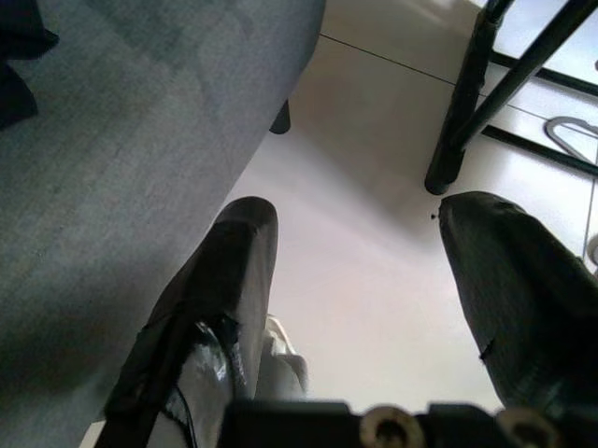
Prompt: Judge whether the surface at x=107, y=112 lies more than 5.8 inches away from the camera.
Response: Yes

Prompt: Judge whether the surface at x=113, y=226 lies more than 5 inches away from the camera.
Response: Yes

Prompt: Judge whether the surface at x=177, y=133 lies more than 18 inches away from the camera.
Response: No

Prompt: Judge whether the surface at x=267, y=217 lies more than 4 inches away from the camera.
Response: No

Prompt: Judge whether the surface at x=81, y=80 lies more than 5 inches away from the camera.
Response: Yes

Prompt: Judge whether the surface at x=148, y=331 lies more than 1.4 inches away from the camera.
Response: Yes

